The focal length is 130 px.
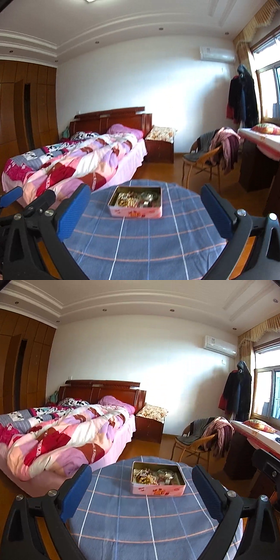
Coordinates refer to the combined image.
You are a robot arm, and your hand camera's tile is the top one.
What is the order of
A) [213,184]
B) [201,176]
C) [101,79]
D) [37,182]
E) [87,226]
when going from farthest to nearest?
[101,79] > [201,176] > [213,184] > [37,182] > [87,226]

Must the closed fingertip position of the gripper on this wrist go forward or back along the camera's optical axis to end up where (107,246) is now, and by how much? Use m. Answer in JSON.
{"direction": "forward", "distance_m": 0.158}

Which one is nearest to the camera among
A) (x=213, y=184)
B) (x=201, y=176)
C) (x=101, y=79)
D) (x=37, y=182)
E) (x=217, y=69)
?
(x=37, y=182)

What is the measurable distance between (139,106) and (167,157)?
118.8cm

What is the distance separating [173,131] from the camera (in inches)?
95.94

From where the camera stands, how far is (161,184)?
0.626 metres

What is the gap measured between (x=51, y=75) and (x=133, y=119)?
2.889 meters

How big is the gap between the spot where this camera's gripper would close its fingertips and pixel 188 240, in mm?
323

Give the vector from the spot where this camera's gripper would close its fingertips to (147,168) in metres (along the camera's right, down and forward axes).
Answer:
(0.134, 0.458, 2.123)

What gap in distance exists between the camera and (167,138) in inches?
90.29

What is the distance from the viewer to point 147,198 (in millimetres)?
493

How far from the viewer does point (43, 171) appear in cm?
95.5

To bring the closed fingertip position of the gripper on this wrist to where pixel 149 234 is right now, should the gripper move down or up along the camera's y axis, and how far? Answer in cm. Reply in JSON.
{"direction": "down", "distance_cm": 25.1}

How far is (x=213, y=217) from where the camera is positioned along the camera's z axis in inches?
2.99

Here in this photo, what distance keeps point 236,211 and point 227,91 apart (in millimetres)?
3012

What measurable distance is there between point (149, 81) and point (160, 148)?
4.607ft

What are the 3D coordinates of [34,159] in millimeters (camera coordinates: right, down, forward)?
(-1177, 198, 1106)

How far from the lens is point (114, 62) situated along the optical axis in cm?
266.0

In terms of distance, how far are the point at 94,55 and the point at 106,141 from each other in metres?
2.413

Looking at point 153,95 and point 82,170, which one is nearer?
point 82,170

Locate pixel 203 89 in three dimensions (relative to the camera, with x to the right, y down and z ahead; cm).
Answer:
(130.3, -105.6, 234.6)

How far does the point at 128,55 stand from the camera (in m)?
2.563

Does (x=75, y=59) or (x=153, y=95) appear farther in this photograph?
(x=75, y=59)

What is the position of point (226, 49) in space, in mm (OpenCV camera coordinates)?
(1841, -2008, 1881)

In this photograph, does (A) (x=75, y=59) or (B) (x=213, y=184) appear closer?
(B) (x=213, y=184)

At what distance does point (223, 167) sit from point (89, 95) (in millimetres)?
3062

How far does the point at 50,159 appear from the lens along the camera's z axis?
1.170m
